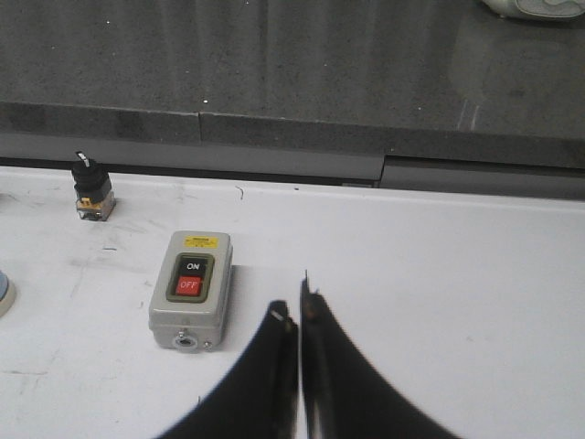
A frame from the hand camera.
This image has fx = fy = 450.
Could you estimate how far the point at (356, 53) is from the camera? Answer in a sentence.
The camera is 66.9 cm from the point at (356, 53).
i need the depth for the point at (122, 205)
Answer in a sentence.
It's roughly 52.4 cm from the lens.
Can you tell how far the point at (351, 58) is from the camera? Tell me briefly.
65.0 cm, roughly.
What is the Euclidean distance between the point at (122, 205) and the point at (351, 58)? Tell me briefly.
Best guess: 37.4 cm.
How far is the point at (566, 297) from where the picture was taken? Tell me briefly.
About 45.4 cm from the camera.
